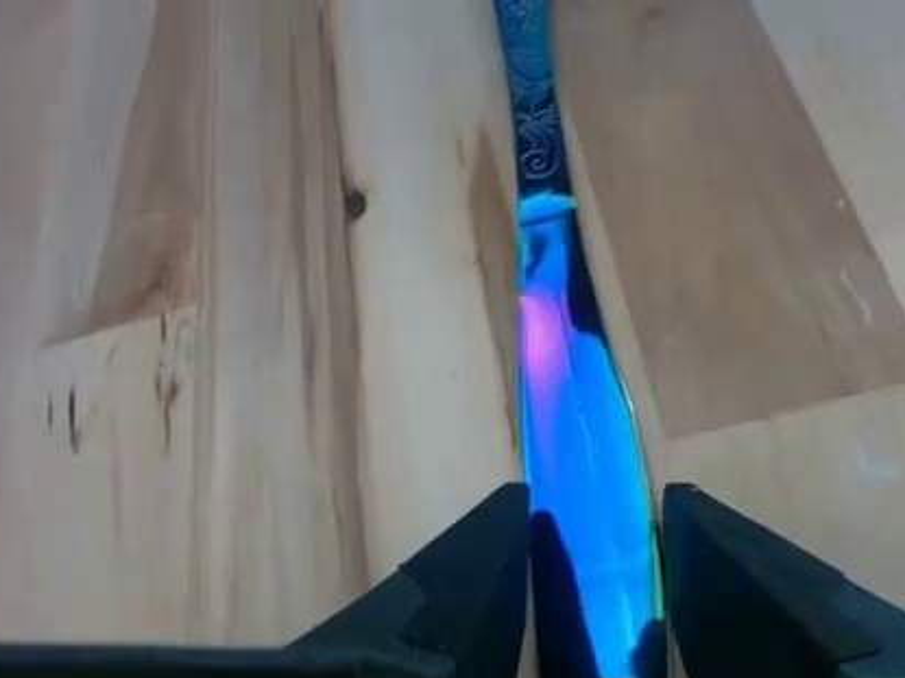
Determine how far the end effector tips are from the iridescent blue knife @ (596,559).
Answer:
1.6 centimetres.
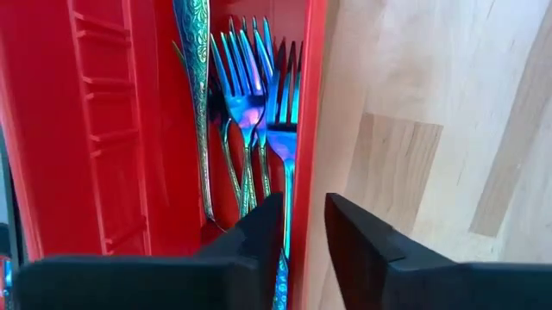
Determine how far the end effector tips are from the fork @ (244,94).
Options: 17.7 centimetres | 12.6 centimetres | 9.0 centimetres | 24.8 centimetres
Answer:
9.0 centimetres
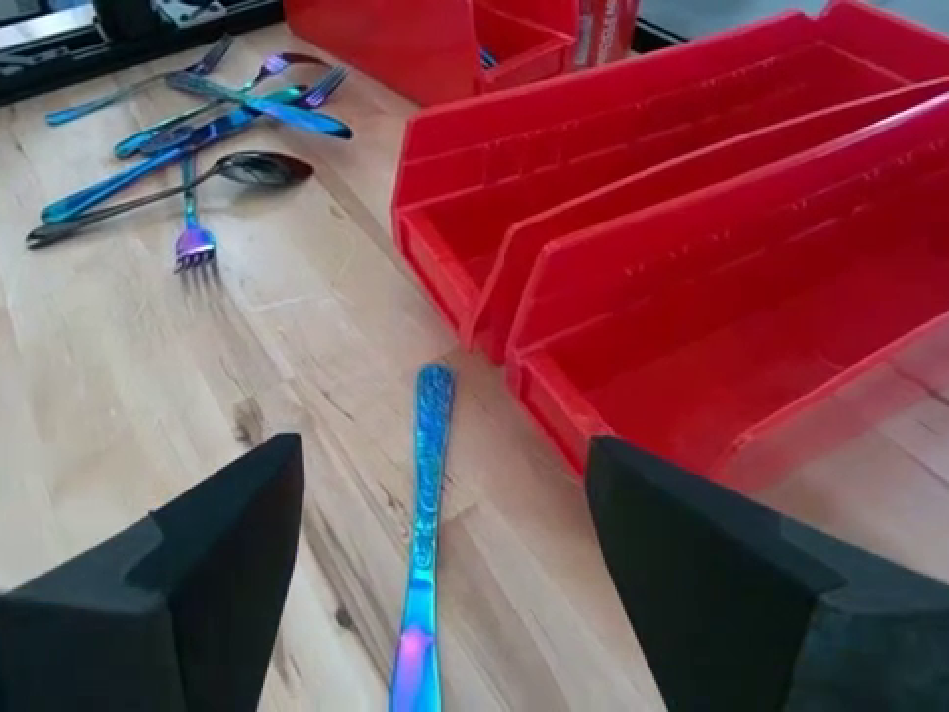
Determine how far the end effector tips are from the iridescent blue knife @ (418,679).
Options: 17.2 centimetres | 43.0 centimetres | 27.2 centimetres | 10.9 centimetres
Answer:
17.2 centimetres
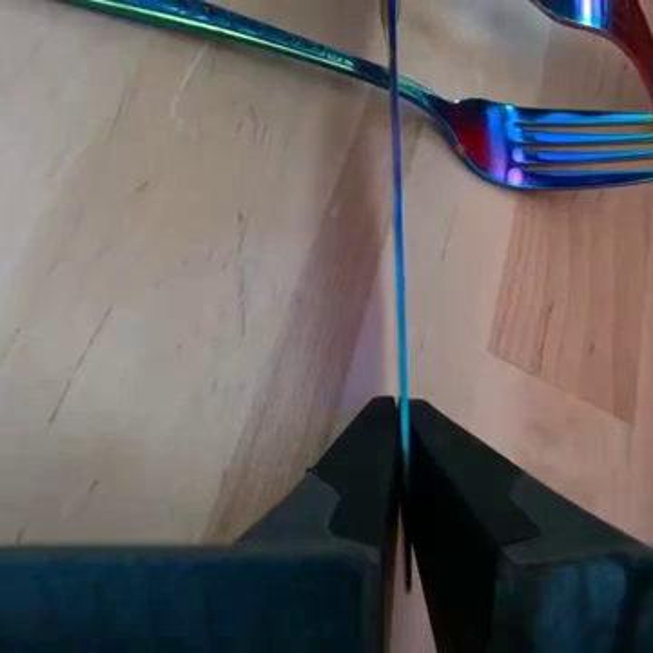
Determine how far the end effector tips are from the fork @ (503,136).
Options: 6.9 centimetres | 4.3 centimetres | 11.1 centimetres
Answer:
6.9 centimetres
